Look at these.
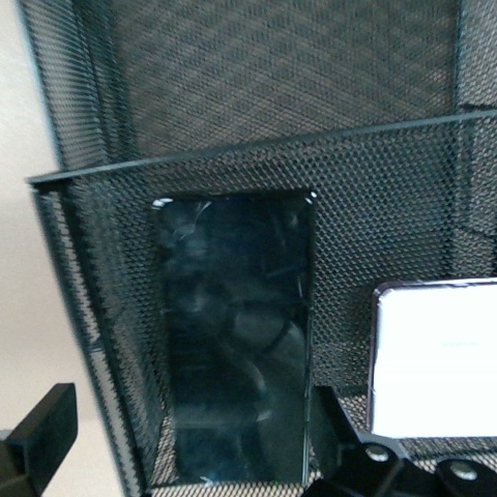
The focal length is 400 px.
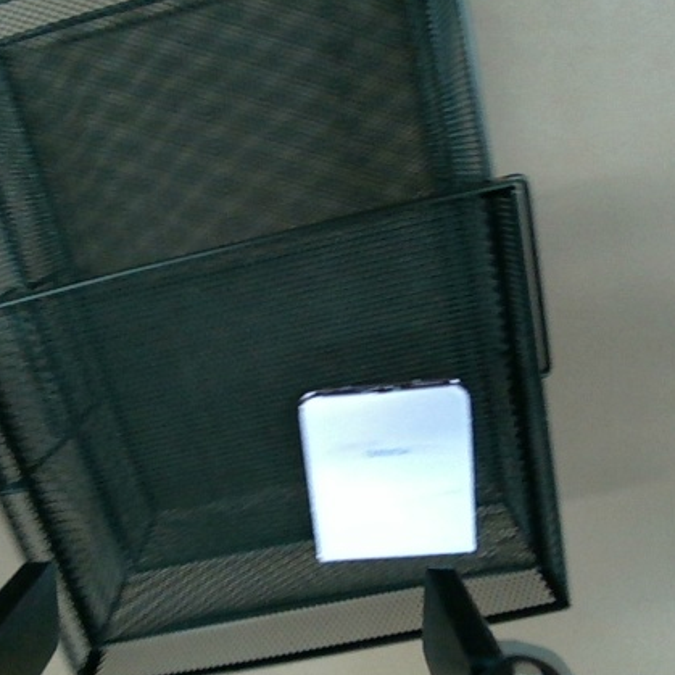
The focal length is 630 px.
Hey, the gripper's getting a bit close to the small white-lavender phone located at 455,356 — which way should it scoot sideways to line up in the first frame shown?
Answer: Right.
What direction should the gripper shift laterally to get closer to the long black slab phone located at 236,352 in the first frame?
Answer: Right.
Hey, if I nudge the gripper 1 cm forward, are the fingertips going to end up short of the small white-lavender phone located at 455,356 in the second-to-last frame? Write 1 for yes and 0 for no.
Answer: 1
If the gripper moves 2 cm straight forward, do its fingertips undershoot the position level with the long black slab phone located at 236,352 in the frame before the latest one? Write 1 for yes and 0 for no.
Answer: 1
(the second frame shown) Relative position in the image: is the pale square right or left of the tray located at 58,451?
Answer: Right.
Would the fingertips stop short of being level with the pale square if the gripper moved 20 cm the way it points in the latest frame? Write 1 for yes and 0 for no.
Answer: 0
